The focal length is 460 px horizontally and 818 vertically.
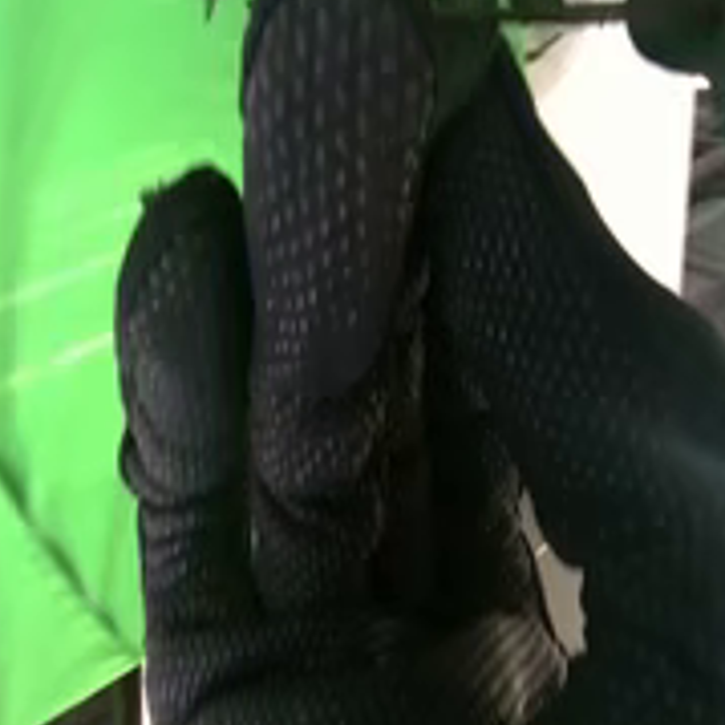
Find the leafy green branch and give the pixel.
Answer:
(585, 14)

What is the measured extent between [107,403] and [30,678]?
48.0cm

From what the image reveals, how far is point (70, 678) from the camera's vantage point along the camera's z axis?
1.224 m

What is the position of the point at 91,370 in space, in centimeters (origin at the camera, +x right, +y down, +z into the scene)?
(-66.6, 1.1, 109.4)

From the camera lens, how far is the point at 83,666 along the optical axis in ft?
4.034

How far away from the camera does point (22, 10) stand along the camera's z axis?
0.908 metres

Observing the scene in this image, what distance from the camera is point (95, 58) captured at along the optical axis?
0.966 m

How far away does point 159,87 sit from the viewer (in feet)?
3.344

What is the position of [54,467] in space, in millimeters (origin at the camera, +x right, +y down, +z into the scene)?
(-766, 148, 1107)

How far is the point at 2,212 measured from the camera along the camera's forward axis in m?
0.966

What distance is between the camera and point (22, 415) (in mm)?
1058

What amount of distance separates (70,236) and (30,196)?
9.2 cm

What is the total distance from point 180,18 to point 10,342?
578mm

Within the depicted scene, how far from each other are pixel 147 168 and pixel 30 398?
16.58 inches

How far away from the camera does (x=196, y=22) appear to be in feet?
3.342
